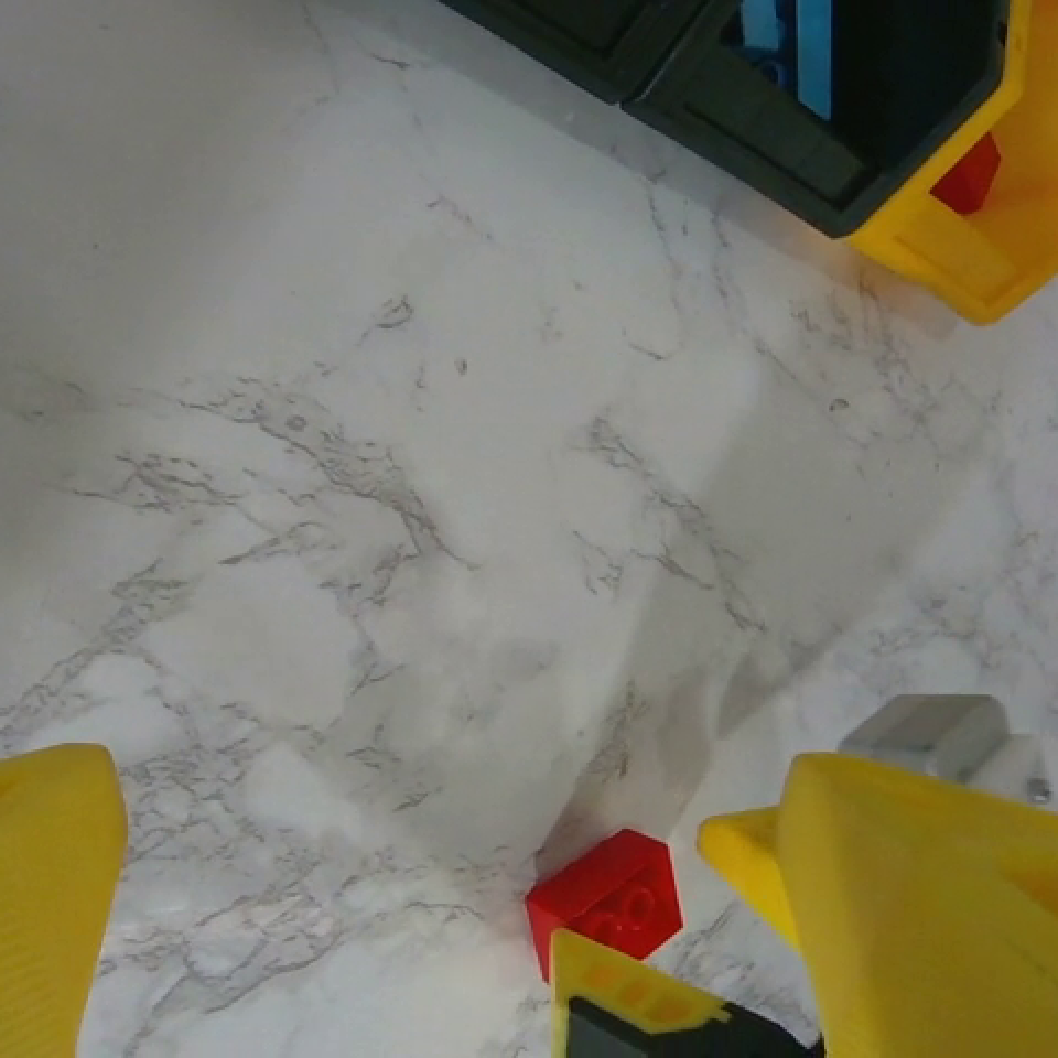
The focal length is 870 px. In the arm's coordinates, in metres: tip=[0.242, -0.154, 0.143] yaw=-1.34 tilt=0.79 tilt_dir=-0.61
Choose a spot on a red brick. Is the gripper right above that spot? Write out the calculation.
Red brick: at (611, 893)
Where the gripper would land: (113, 641)
Error right in the image ≈ 0.149 m
Error up in the image ≈ -0.091 m
Image right, in the arm's axes = (cos(yaw), sin(yaw)) = (cos(-1.34), sin(-1.34)) = (0.229, -0.973)
Image up, in the arm's axes = (-sin(yaw), cos(yaw)) = (0.973, 0.229)
Move = error right * image right + error up * image up = 0.149 * (0.229, -0.973) + (-0.091) * (0.973, 0.229) = (-0.054, -0.166) m
Target = tip + move = (0.242, -0.154) + (-0.054, -0.166) = (0.188, -0.320) m
Length of the move = sqrt((-0.054)^2 + (-0.166)^2) = 0.175 m
Lined up (within 0.02 m)? 0.175 >= 0.02, so no
